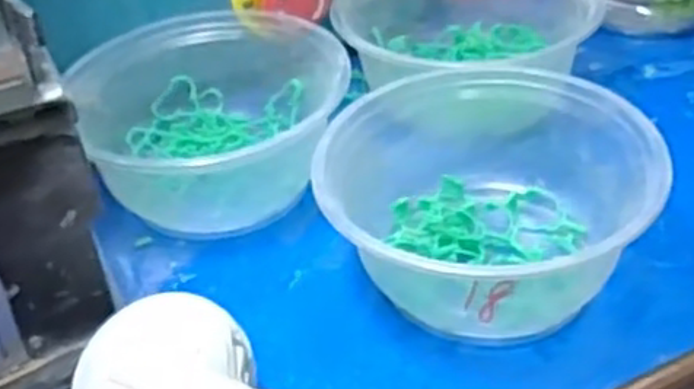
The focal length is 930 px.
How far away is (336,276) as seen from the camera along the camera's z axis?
407 millimetres

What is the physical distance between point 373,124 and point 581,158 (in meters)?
0.091

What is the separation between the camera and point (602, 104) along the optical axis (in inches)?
15.45

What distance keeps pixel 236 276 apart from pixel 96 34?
15.2cm

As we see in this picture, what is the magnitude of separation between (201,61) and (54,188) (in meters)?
0.193

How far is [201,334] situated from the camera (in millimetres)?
329

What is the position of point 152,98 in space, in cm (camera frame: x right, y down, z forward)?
(-10.1, -5.0, 48.3)

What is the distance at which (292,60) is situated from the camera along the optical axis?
1.563 ft

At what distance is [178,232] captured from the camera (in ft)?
1.438

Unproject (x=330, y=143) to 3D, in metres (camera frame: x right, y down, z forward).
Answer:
(-0.007, -0.021, 0.384)

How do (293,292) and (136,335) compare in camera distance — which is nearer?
(136,335)

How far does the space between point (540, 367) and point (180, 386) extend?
0.139m

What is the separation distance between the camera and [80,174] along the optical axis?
321 mm

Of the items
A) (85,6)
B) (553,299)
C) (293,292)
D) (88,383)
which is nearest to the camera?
(88,383)

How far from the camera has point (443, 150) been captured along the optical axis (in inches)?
17.06

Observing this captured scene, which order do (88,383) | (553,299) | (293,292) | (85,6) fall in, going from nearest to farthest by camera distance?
(88,383) < (553,299) < (293,292) < (85,6)

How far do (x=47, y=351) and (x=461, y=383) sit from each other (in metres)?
0.159

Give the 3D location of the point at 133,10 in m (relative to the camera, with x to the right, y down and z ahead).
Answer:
(-0.109, -0.093, 0.474)

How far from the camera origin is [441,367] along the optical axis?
36.4 cm

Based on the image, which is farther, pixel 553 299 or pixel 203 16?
pixel 203 16

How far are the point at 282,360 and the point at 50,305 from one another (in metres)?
0.091

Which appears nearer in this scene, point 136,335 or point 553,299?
point 136,335

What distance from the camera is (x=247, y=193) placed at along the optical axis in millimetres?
438
